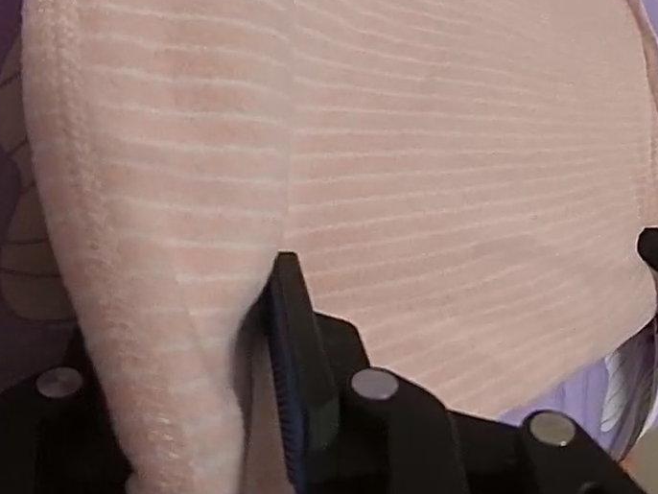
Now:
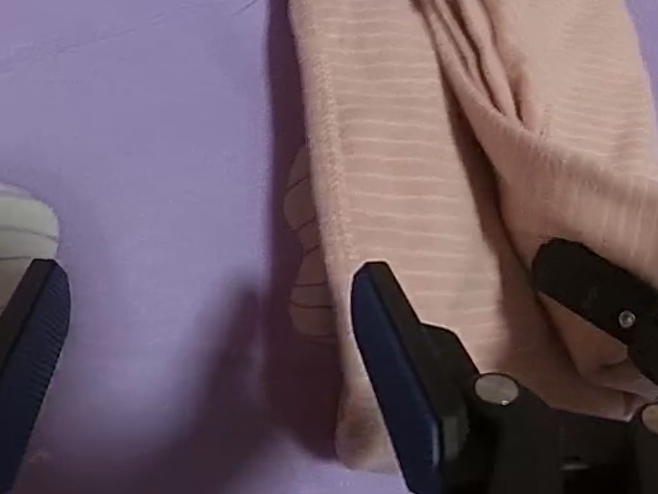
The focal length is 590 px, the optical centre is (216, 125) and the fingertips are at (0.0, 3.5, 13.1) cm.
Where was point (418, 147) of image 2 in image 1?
[220, 28]
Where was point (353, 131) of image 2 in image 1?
out of view
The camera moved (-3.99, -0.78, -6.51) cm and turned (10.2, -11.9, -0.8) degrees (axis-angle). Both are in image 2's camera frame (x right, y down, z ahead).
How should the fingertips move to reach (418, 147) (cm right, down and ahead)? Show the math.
Same point in image 1: (220, 28)
Lens distortion: too large to triangulate
Depth by eye ≈ 17.4 cm
Right of the camera ≈ 6.2 cm
Down from the camera ≈ 0.7 cm
From the fingertips = (right, down, depth) - fingertips = (6.2, 0.7, 17.4) - (0.0, 3.5, 13.1) = (6.2, -2.8, 4.3) cm
Between the fingers? no
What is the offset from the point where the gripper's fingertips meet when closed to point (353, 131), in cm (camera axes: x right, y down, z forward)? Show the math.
Same point in image 1: out of view, so can't triangulate
Depth by eye ≈ 16.8 cm
Right of the camera = (x - centre x) · depth / focal length = (353 - 216) · 16.8 / 590 = 3.9 cm
Down from the camera = (y - centre y) · depth / focal length = (131 - 125) · 16.8 / 590 = 0.2 cm
From the fingertips = (right, down, depth) - fingertips = (3.9, 0.2, 16.8) - (0.0, 3.5, 13.1) = (3.9, -3.3, 3.7) cm
Between the fingers? no
